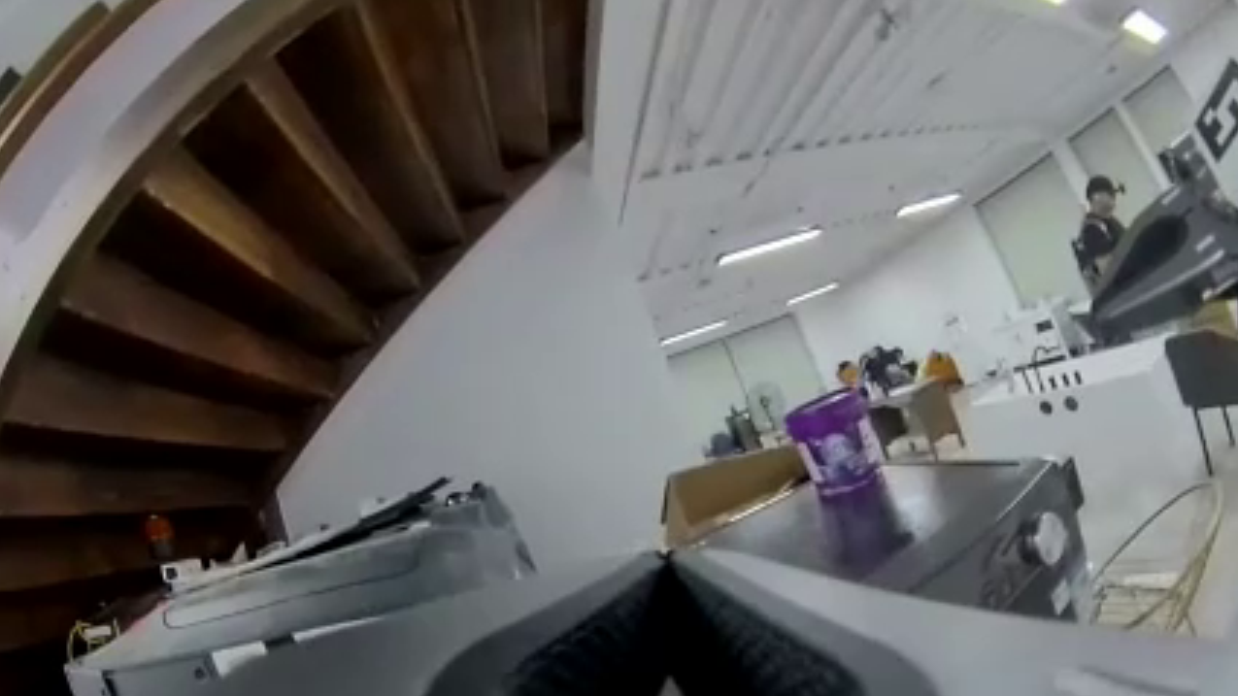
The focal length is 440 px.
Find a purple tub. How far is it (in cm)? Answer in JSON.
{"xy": [831, 432], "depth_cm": 76.7}
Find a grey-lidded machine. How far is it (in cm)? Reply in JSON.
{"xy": [429, 546], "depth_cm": 50.5}
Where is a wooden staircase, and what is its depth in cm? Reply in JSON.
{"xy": [345, 132], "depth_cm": 97.1}
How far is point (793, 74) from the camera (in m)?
2.142
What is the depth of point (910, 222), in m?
4.916
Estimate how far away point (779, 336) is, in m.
6.166
